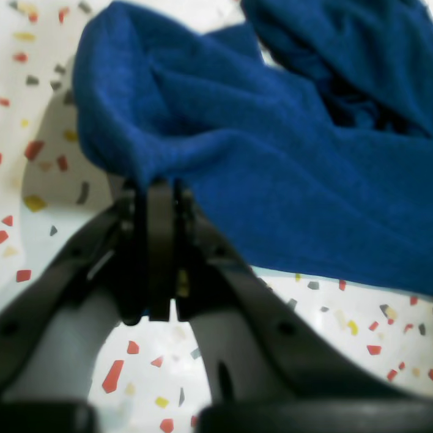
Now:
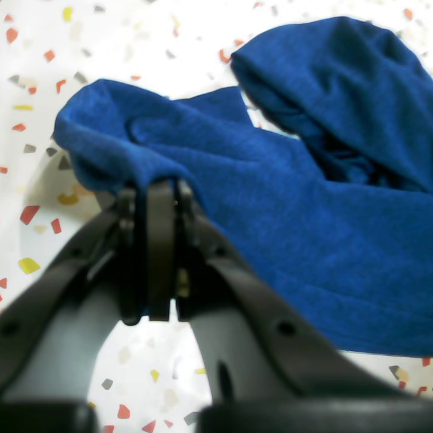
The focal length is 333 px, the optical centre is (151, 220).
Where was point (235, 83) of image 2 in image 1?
[244, 22]
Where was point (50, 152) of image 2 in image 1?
[55, 86]
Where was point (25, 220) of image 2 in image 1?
[30, 156]
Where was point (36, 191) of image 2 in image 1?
[40, 126]
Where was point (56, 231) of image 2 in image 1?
[62, 168]
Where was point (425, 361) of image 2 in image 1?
[413, 300]
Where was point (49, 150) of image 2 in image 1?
[53, 84]
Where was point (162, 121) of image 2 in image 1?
[177, 51]
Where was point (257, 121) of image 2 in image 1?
[267, 61]
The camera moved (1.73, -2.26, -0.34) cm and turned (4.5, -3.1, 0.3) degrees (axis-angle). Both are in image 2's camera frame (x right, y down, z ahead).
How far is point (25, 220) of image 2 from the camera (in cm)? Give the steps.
In image 1: (30, 156)
Lens distortion: small
Corrected for the turn = (30, 156) rotated by (-4.5, 3.1, -0.3) degrees = (51, 184)
Shift in y = 184 - 220 = -36 px
Pixels from centre = 184 - 220 = -36 px
Depth = (focal length * move down - pixels from centre * move ahead) / shift = (333 * (-2.26) - (-36) * (-0.34)) / (-36) = (-752.58 - 12.24) / (-36) = -764.82 / (-36) = 21.2 cm
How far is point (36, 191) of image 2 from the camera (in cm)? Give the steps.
In image 1: (40, 126)
Lens distortion: small
Corrected for the turn = (40, 126) rotated by (-4.5, 3.1, -0.3) degrees = (61, 155)
Shift in y = 155 - 191 = -36 px
Pixels from centre = 155 - 220 = -65 px
Depth = (focal length * move down - pixels from centre * move ahead) / shift = (333 * (-2.26) - (-65) * (-0.34)) / (-36) = (-752.58 - 22.1) / (-36) = -774.68 / (-36) = 21.5 cm
